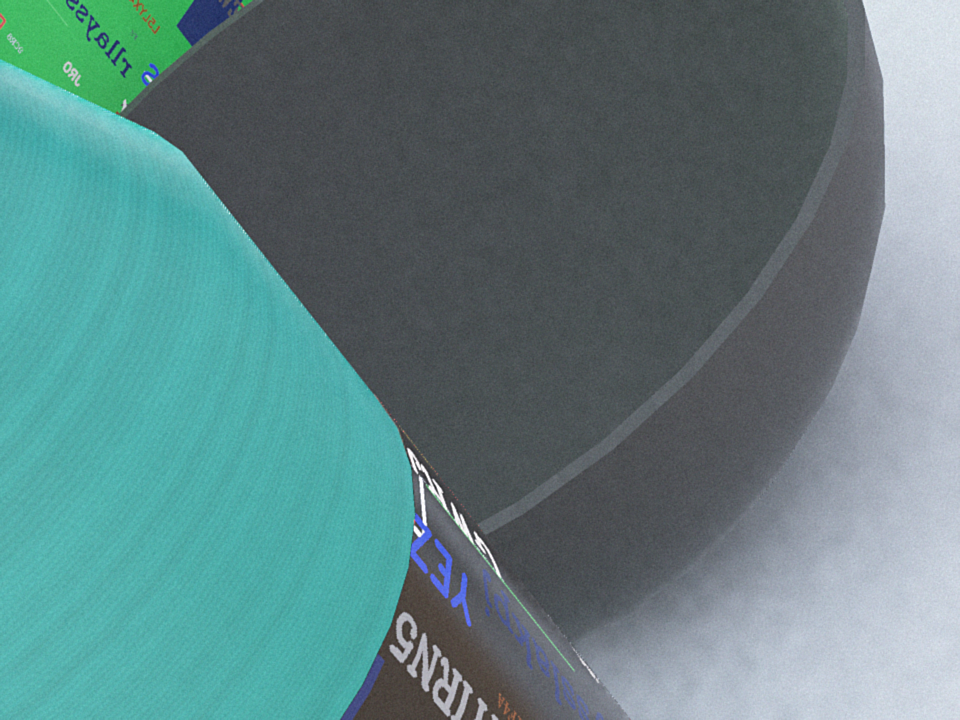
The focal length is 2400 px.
**Please verify whether the lens is less than 600 millimetres from the spot at (486,586).**
Yep

**From the camera, how far is the spot at (268,353)?**
214 millimetres

**Could you estimate how far the spot at (600,298) is from the camera?**
480 millimetres

